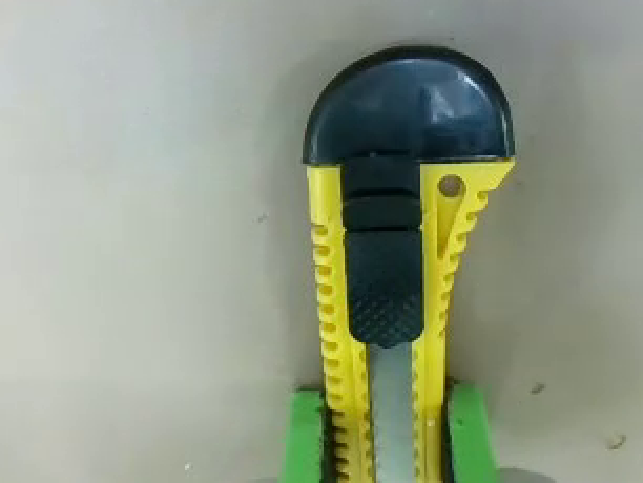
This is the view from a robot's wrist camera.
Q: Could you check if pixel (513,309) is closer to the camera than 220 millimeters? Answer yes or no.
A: yes
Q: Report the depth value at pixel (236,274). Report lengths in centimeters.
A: around 15.4 centimeters
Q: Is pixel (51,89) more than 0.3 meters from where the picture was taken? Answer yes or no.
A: no
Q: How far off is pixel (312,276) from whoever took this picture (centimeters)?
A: around 15.4 centimeters
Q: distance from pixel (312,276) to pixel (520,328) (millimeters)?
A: around 45 millimeters
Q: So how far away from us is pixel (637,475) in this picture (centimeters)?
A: around 17.0 centimeters
